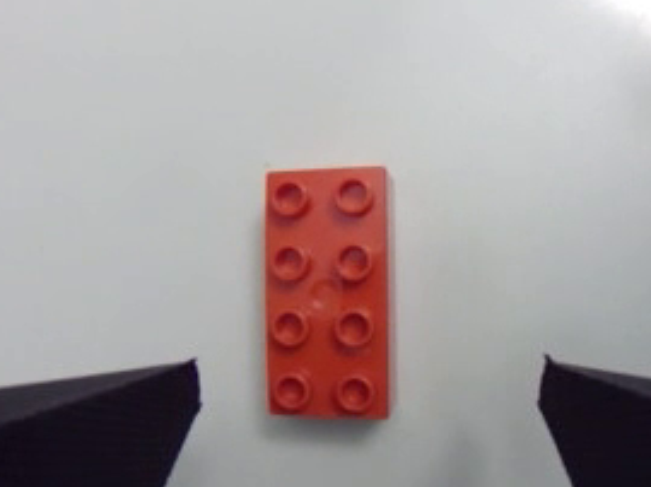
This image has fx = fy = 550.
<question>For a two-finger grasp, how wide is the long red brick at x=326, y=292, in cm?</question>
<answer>3.1 cm.</answer>
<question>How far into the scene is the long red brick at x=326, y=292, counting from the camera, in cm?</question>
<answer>13.3 cm.</answer>
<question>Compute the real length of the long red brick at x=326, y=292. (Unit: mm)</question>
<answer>62 mm.</answer>
